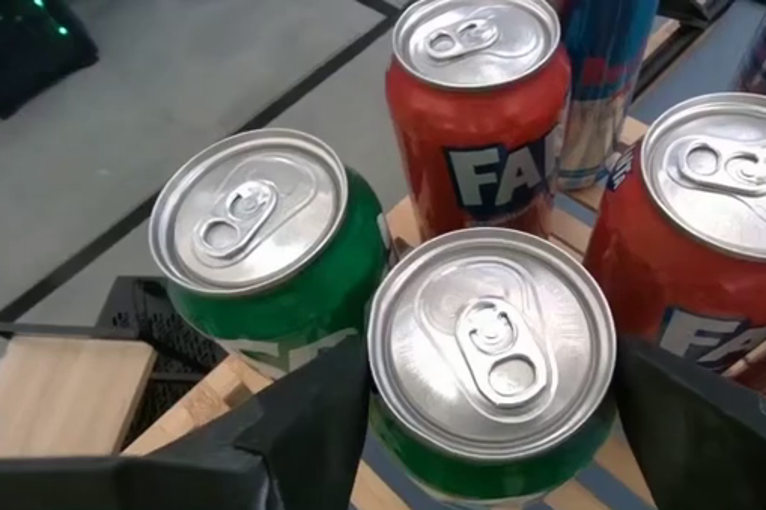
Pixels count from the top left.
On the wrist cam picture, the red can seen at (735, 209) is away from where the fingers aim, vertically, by 3.1 centimeters up.
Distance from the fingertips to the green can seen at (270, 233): 6.1 centimeters.
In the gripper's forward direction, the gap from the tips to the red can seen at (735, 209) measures 1.4 centimeters.
